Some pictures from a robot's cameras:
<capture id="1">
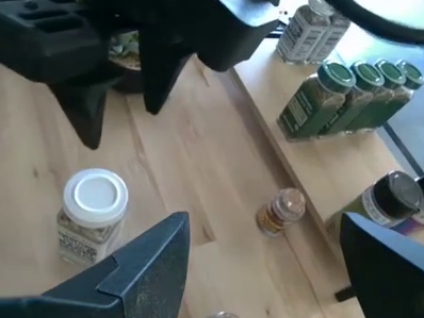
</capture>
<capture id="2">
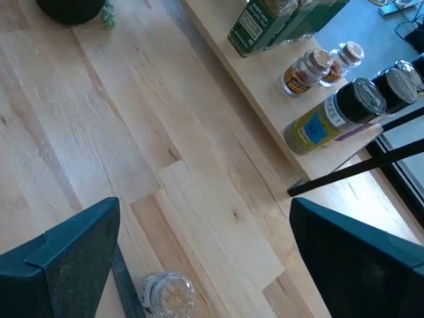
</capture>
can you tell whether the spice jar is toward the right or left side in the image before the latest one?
left
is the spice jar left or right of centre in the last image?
right
